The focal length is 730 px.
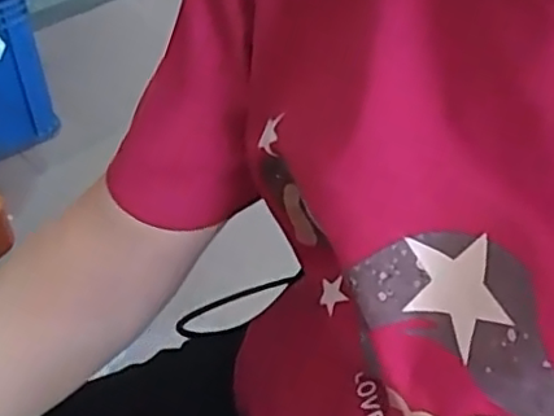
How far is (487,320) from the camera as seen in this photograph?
0.21 meters

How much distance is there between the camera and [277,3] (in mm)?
252

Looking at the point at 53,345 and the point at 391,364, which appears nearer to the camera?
the point at 391,364

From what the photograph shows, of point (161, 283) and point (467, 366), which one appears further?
point (161, 283)

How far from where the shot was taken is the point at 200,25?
0.29 metres

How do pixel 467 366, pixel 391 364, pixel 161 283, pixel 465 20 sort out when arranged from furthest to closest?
pixel 161 283 → pixel 391 364 → pixel 467 366 → pixel 465 20

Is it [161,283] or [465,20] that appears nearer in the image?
[465,20]

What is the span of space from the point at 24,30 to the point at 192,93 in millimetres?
1147

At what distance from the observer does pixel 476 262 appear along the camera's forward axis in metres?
0.21

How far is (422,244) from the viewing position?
22.3 cm

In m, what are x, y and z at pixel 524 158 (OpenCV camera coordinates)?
(0.063, -0.013, 0.185)

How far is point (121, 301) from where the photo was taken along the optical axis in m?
0.35

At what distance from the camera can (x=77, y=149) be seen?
1.46m

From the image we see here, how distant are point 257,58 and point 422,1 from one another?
3.64 inches

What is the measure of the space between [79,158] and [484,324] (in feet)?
4.35

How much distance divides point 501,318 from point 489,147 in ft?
0.16

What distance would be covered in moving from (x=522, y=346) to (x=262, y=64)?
13.7 centimetres

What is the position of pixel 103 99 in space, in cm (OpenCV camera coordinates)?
(-36.7, -23.1, 155.1)

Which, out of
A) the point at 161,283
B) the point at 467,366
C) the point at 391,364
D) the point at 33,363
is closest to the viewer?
the point at 467,366

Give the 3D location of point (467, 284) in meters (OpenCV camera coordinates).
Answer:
(0.057, 0.023, 0.216)

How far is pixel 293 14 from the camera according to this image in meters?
0.25

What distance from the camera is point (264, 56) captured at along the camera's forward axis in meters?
0.27

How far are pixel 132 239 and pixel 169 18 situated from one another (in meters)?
1.52
